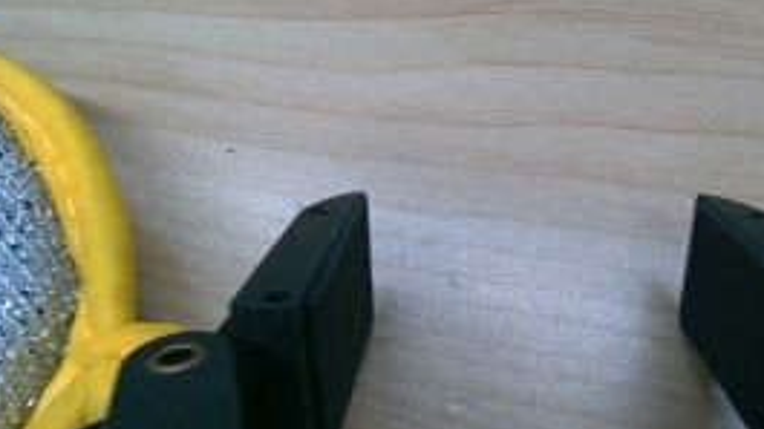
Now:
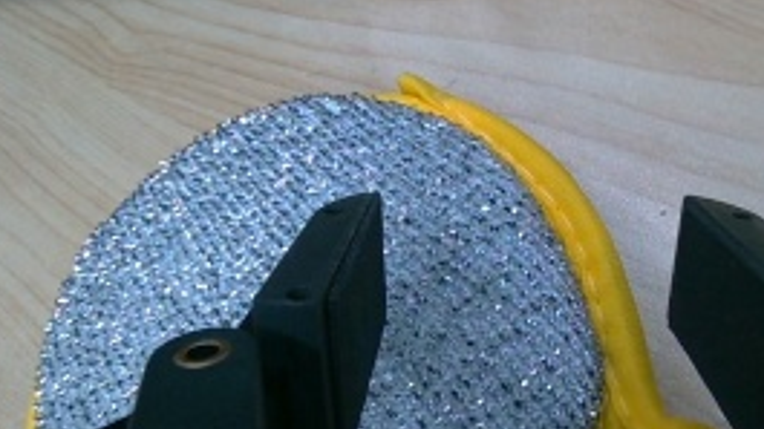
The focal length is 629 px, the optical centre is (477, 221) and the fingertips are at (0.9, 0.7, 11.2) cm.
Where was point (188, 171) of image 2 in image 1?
out of view
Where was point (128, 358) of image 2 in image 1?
out of view
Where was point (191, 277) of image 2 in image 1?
out of view
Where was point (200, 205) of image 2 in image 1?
out of view
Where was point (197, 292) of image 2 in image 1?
out of view
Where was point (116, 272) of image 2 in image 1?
out of view
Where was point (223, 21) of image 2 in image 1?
out of view
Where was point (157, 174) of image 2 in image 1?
out of view
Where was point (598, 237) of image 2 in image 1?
[84, 160]
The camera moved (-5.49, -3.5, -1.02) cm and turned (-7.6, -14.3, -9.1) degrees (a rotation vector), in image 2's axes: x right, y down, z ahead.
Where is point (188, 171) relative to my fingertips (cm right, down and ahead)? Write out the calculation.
In image 1: out of view, so can't triangulate
Depth by eye ≈ 13.4 cm
Right of the camera = (x - centre x) × depth / focal length = (188 - 477) × 13.4 / 629 = -6.2 cm
Down from the camera = (y - centre y) × depth / focal length = (171 - 221) × 13.4 / 629 = -1.1 cm
Offset = (right, down, depth) - fingertips = (-6.2, -1.1, 13.4) - (0.9, 0.7, 11.2) = (-7.1, -1.8, 2.2) cm
Is that point where the fingertips would close? no
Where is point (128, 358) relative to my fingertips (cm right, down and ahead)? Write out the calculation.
In image 1: out of view, so can't triangulate
Depth by eye ≈ 11.7 cm
Right of the camera = (x - centre x) × depth / focal length = (128 - 477) × 11.7 / 629 = -6.5 cm
Down from the camera = (y - centre y) × depth / focal length = (358 - 221) × 11.7 / 629 = 2.5 cm
Offset = (right, down, depth) - fingertips = (-6.5, 2.5, 11.7) - (0.9, 0.7, 11.2) = (-7.4, 1.8, 0.5) cm
Is that point where the fingertips would close? no
